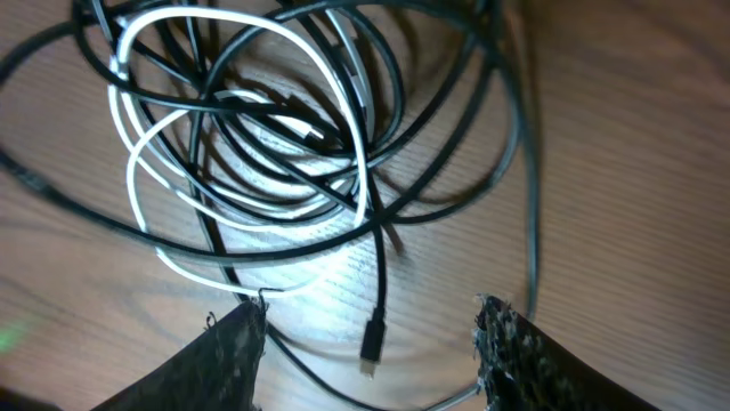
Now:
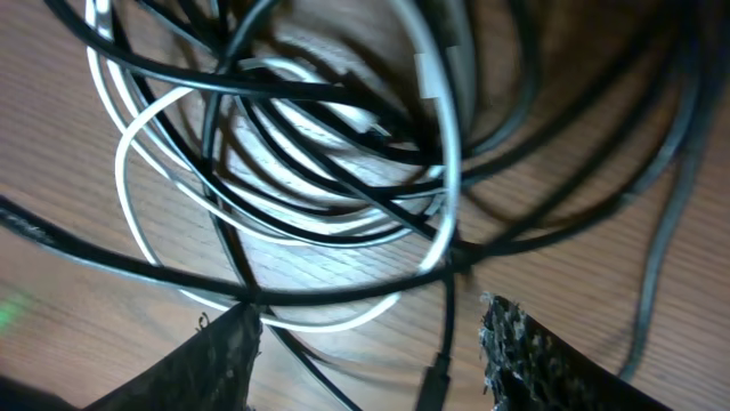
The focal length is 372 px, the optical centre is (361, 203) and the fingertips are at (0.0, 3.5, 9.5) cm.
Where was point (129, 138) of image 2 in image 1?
[136, 154]
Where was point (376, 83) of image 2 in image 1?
[311, 103]
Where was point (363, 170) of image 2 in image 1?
[308, 167]
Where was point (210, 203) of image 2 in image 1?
[196, 201]
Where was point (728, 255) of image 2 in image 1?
[579, 217]
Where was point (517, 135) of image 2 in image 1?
[398, 130]
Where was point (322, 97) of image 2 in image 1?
[270, 112]
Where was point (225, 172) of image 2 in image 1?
[207, 175]
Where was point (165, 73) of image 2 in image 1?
[163, 100]
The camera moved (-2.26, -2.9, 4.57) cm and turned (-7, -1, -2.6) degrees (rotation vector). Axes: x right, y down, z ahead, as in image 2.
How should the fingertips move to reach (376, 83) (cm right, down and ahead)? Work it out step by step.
Match in image 1: (311, 103)
Lens distortion: small
With the camera's turn undone = (311, 103) rotated by (7, 1, 2.6) degrees = (321, 50)
Shift in x = 321 - 376 = -55 px
Pixels from centre = 321 - 361 = -40 px
Depth = (focal length * move right - pixels from centre * move ahead) / shift = (372 * (-2.26) - (-40) * 4.57) / (-55) = (-840.72 - (-182.8)) / (-55) = -657.92 / (-55) = 12.0 cm
Right of the camera = (x - centre x) * depth / focal length = (376 - 361) * 12.0 / 372 = 0.5 cm
Down from the camera = (y - centre y) * depth / focal length = (83 - 203) * 12.0 / 372 = -3.9 cm
From the fingertips = (right, down, depth) - fingertips = (0.5, -3.9, 12.0) - (0.0, 3.5, 9.5) = (0.5, -7.4, 2.5) cm
If I closed now, would that point be between the fingertips? no
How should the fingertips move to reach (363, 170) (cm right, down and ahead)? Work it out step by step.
Match in image 1: (308, 167)
Lens distortion: small
With the camera's turn undone = (308, 167) rotated by (7, 1, 2.6) degrees = (316, 118)
Shift in y = 118 - 170 = -52 px
Pixels from centre = 118 - 203 = -85 px
Depth = (focal length * move down - pixels from centre * move ahead) / shift = (372 * (-2.9) - (-85) * 4.57) / (-52) = (-1078.8 - (-388.45)) / (-52) = -690.35 / (-52) = 13.3 cm
Right of the camera = (x - centre x) * depth / focal length = (363 - 361) * 13.3 / 372 = 0.1 cm
Down from the camera = (y - centre y) * depth / focal length = (170 - 203) * 13.3 / 372 = -1.2 cm
From the fingertips = (right, down, depth) - fingertips = (0.1, -1.2, 13.3) - (0.0, 3.5, 9.5) = (0.1, -4.7, 3.8) cm
If I closed now, would that point be between the fingertips? no
